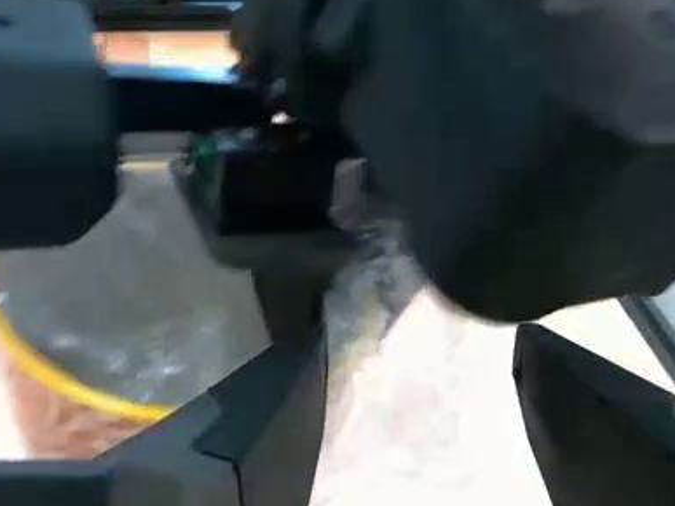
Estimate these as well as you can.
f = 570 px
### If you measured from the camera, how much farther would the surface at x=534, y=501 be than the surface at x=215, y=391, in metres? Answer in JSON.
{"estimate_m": 0.131}

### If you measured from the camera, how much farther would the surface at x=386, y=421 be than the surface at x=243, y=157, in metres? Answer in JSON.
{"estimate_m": 0.115}

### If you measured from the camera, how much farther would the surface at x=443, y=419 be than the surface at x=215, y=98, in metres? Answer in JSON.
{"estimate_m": 0.113}

